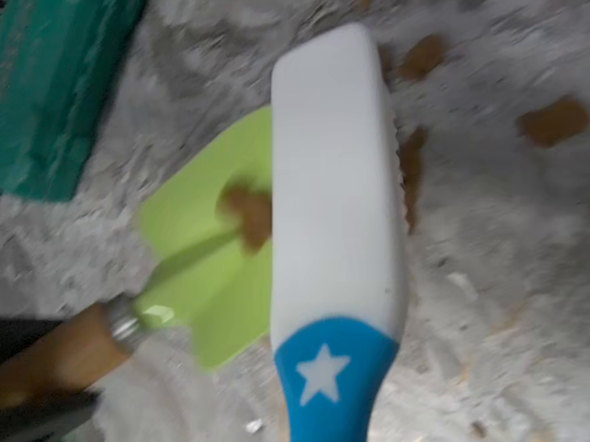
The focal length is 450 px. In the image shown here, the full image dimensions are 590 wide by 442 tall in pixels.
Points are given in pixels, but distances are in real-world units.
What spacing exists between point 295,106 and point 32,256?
0.425 meters

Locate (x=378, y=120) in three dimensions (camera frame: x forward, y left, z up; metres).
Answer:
(0.119, -0.022, 0.025)

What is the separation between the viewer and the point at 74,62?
1.275ft

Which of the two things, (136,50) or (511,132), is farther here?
(136,50)

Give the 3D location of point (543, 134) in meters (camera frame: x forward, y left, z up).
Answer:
(0.195, -0.112, 0.036)

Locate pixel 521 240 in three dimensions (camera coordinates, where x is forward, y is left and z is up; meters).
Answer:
(0.193, -0.101, -0.008)

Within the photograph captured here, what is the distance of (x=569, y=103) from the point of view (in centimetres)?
19.1

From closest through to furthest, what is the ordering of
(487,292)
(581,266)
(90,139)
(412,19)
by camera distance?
(581,266) < (487,292) < (412,19) < (90,139)

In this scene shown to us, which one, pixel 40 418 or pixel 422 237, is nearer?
pixel 40 418

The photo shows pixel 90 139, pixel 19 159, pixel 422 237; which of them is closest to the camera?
pixel 422 237

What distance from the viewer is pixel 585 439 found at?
0.543ft

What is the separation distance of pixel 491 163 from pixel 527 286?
0.056 metres

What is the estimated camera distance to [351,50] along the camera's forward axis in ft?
0.428

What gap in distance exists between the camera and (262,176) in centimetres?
16.2

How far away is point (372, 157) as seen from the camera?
0.373ft

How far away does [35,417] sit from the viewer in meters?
0.141

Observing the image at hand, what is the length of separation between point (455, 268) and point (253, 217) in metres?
0.106

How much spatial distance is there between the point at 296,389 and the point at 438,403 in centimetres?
13.7

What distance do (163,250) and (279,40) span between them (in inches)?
7.26

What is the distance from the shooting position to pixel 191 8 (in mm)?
369

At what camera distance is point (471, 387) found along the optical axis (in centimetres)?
19.5

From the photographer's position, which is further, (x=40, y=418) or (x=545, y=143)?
(x=545, y=143)

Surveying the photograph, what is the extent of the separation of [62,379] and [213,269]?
0.059m
